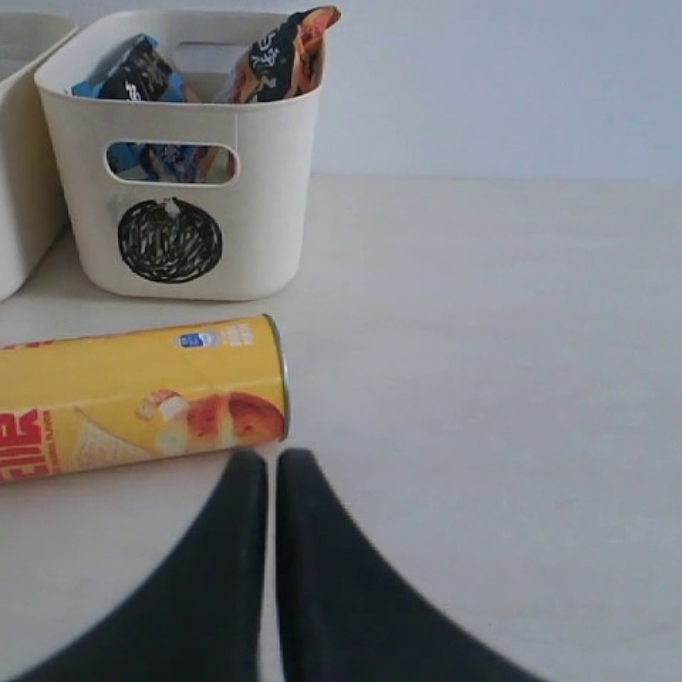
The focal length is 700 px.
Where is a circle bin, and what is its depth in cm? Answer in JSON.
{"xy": [247, 216], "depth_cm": 43.9}
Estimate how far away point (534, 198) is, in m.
0.63
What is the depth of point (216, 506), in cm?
9.3
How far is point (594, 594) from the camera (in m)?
0.30
